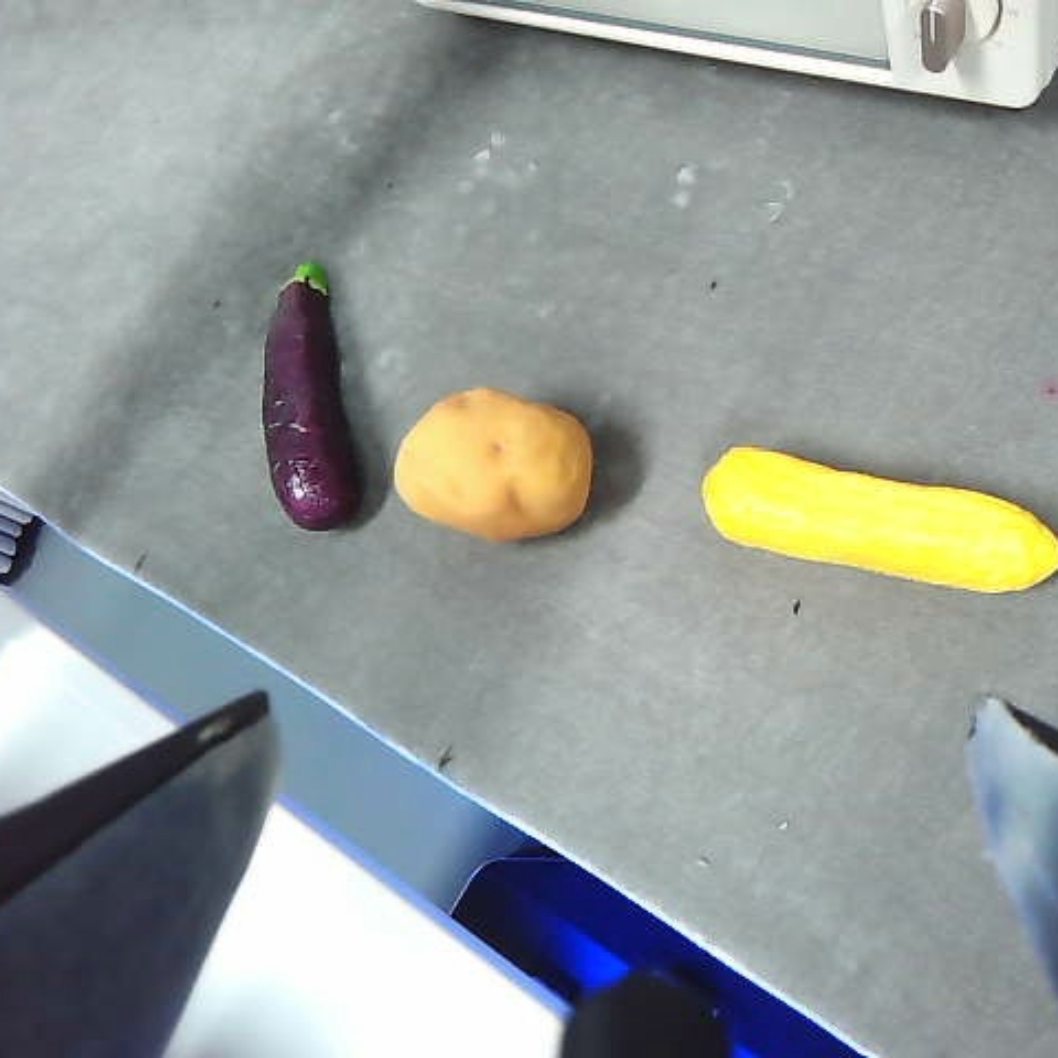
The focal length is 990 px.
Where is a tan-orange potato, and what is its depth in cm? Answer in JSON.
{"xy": [492, 461], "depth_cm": 40.5}
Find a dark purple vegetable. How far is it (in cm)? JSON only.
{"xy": [309, 404], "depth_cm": 47.9}
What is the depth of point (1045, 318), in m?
0.406
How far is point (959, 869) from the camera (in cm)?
34.4
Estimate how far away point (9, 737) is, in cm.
50.3
